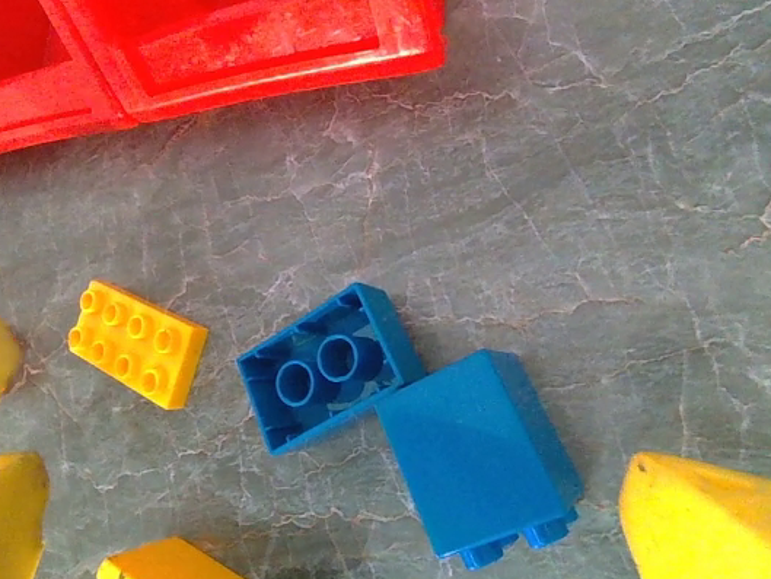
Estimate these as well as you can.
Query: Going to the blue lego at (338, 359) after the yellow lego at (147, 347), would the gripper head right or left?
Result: Right.
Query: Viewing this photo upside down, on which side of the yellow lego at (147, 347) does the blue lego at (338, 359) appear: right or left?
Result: Left.
